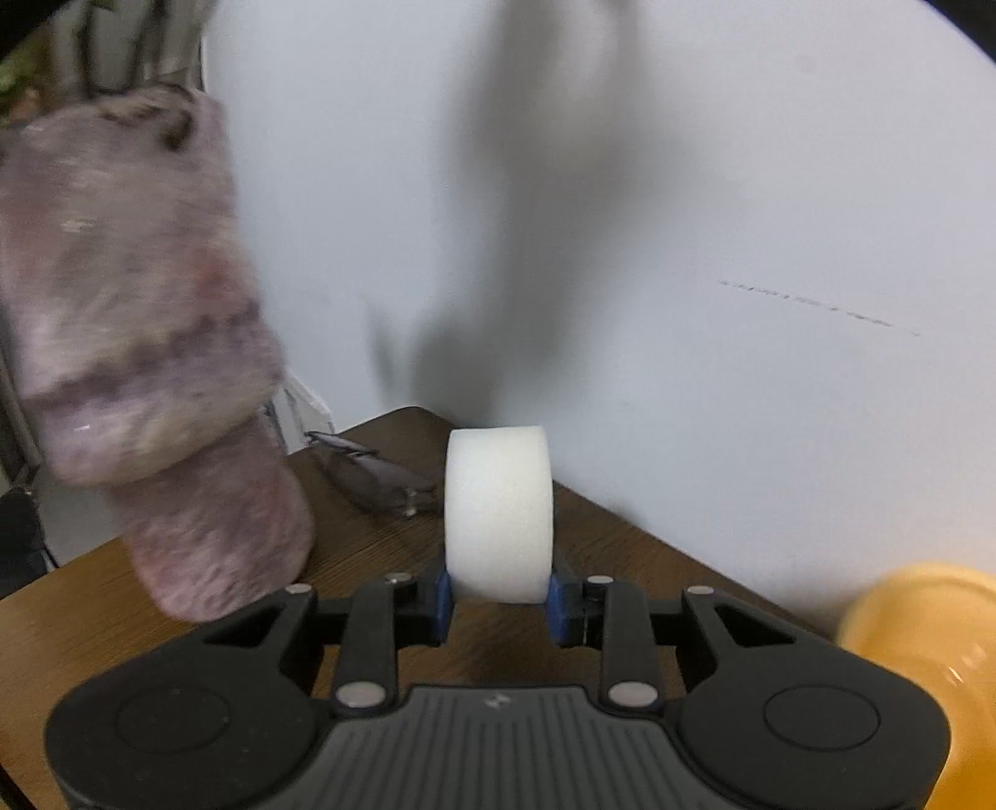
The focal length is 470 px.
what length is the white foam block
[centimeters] 4.6 centimetres
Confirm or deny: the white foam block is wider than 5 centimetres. nope
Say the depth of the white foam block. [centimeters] 11.4 centimetres
